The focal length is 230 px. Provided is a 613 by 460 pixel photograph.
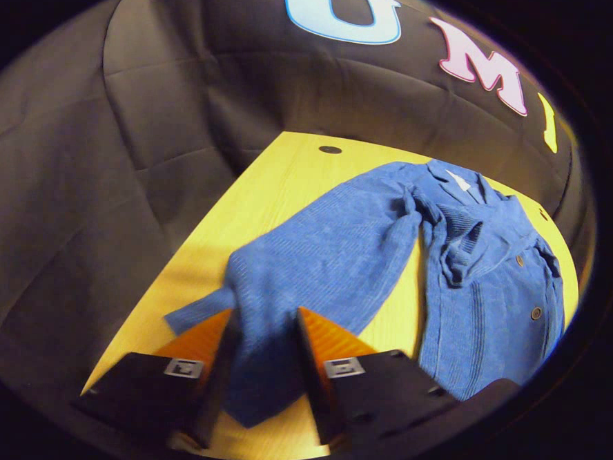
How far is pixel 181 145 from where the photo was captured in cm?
52.9

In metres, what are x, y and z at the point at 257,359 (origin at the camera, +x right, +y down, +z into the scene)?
(-0.026, 0.093, 0.114)

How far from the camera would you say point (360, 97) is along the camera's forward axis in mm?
471

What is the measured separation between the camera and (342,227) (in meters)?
0.226

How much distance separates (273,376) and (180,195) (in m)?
0.671

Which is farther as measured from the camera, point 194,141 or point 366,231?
point 194,141

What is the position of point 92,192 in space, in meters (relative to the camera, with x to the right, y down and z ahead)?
(-0.518, -0.112, 0.346)

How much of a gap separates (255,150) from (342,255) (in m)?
0.562

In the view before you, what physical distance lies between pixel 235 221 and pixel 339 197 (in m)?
0.127

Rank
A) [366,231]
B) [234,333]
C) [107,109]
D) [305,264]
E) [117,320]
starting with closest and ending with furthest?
1. [234,333]
2. [305,264]
3. [366,231]
4. [107,109]
5. [117,320]

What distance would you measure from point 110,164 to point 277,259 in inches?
21.61

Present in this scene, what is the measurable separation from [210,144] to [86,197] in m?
0.415

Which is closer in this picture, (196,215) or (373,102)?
(373,102)

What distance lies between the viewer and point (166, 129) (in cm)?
46.6

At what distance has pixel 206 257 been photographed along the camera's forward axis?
0.188m

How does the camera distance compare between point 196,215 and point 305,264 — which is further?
point 196,215

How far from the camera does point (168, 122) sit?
1.504ft

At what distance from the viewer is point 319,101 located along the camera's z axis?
1.634 ft

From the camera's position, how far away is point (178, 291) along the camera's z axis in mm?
154

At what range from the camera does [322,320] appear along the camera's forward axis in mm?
124

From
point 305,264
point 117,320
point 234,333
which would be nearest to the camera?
point 234,333

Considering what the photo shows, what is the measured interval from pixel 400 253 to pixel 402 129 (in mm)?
505

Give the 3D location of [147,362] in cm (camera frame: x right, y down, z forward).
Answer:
(-5.9, 6.1, 5.5)
